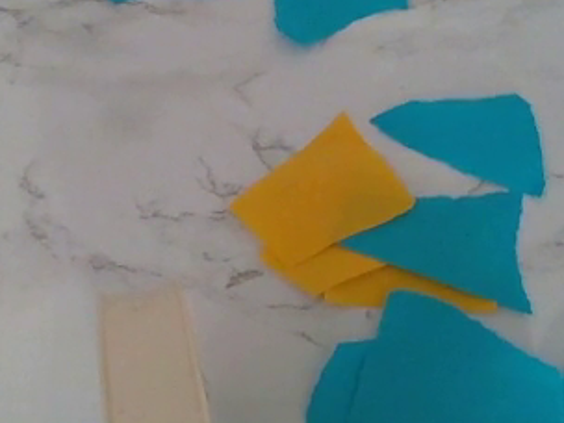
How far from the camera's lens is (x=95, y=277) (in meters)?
0.288

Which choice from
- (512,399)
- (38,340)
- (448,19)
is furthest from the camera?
(448,19)

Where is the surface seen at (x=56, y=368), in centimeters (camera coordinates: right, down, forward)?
(-8.7, 6.0, 27.4)

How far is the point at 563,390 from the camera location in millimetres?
259

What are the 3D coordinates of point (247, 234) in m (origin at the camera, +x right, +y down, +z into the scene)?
(-0.014, 0.009, 0.291)

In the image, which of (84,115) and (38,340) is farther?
(84,115)

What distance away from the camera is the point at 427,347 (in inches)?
10.47

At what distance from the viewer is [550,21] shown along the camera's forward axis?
32.2 centimetres

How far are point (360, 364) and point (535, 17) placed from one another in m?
0.168

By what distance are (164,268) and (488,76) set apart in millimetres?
155

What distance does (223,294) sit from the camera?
11.10 inches

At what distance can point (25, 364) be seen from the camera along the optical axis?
0.275 metres

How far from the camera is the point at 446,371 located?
0.861 feet

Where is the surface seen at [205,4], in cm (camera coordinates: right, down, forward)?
(-3.6, -9.7, 33.8)

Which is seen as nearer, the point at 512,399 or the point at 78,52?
the point at 512,399

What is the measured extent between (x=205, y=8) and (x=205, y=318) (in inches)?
5.83

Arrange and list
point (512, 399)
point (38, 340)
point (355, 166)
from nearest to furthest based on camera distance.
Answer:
point (512, 399), point (38, 340), point (355, 166)

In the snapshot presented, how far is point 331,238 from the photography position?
286 millimetres

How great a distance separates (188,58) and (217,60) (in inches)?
0.54

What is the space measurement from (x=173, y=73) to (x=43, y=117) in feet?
0.204

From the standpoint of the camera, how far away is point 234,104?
315 mm

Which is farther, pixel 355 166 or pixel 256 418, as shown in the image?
pixel 355 166

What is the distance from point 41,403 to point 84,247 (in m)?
0.063
